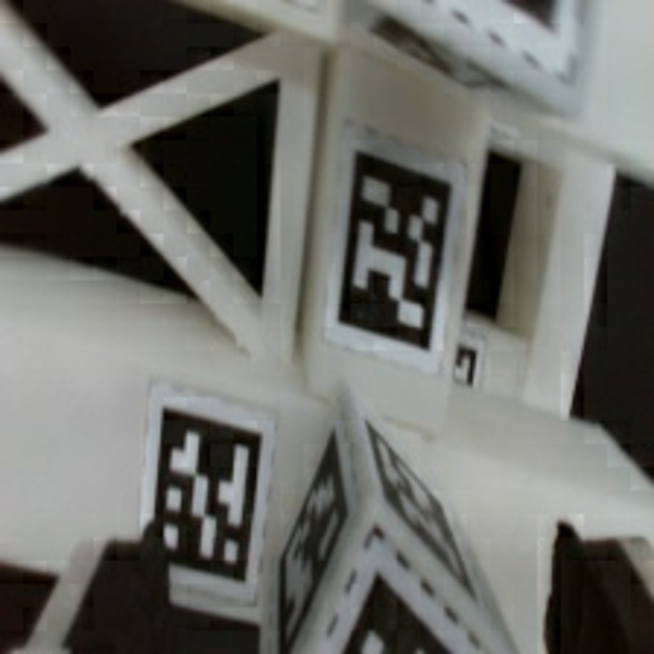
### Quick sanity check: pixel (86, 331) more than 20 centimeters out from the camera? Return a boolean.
false

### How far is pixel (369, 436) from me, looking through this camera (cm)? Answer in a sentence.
The camera is 8.6 centimeters from pixel (369, 436).

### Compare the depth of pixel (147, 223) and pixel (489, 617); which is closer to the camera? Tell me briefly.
Pixel (489, 617), by the look of it.

